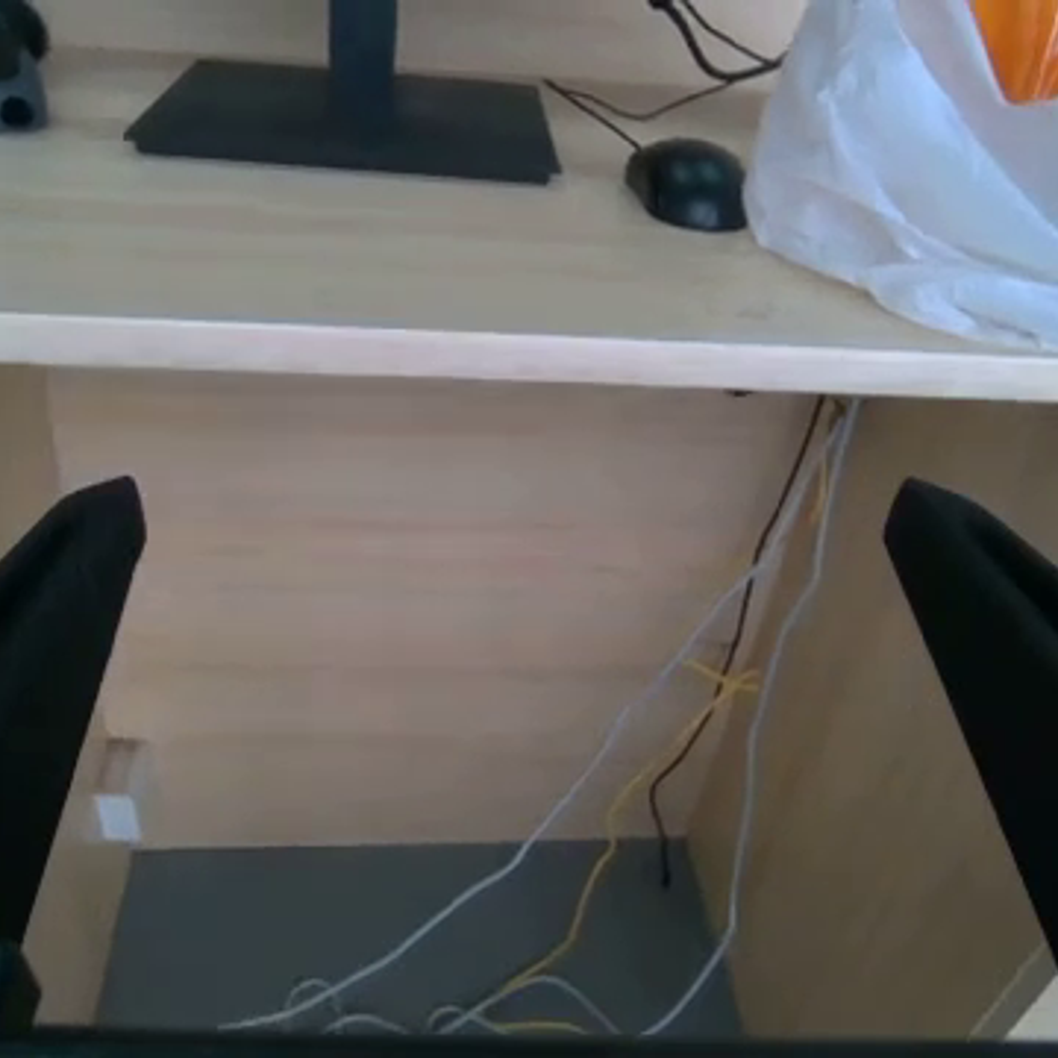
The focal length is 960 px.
<question>Exceeds 2.3 cm in width: the black mouse? (Y/N)</question>
<answer>Y</answer>
